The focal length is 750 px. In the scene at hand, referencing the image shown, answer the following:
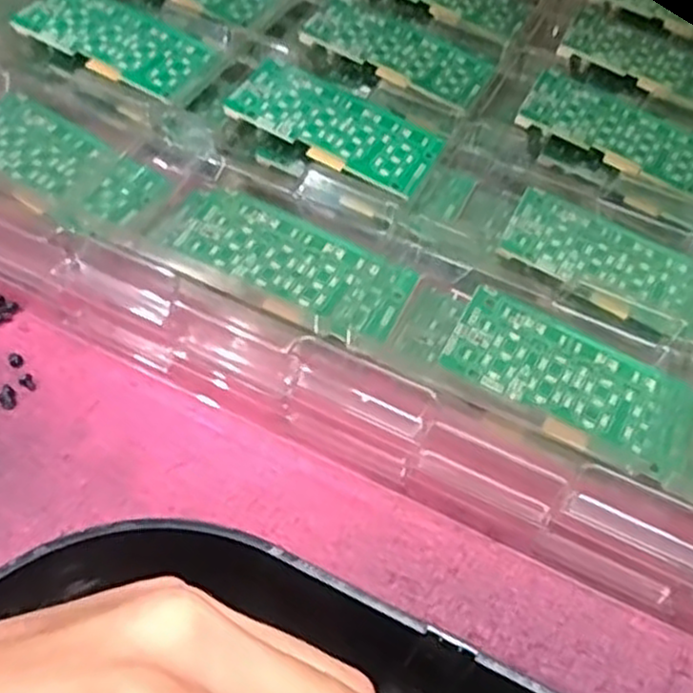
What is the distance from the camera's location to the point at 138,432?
0.282 metres

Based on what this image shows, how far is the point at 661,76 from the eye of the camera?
15.18 inches

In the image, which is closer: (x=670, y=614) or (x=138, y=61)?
(x=670, y=614)

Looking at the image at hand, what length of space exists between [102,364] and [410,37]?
0.748 feet

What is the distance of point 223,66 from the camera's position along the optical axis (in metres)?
0.365

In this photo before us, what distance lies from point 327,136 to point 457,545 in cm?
18.3

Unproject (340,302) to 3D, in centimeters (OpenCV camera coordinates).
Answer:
(-0.2, -1.7, 29.5)

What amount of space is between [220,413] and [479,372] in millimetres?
100

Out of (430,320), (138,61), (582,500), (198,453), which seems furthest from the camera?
(138,61)

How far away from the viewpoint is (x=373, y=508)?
0.272 metres

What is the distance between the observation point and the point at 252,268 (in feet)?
0.994

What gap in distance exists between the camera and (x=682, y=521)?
261 millimetres

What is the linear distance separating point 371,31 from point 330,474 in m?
0.231

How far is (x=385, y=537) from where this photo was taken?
266 mm

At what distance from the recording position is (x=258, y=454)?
0.280 meters

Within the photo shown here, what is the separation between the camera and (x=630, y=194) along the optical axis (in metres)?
0.353

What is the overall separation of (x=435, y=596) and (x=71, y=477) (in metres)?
0.136

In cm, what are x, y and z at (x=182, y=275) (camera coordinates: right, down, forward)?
(-6.5, -2.8, 29.8)

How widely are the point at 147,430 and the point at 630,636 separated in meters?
0.186

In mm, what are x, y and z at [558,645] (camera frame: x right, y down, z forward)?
(70, 99, 249)

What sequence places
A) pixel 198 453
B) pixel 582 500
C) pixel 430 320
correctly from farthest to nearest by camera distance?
pixel 430 320 → pixel 198 453 → pixel 582 500

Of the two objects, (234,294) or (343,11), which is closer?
(234,294)
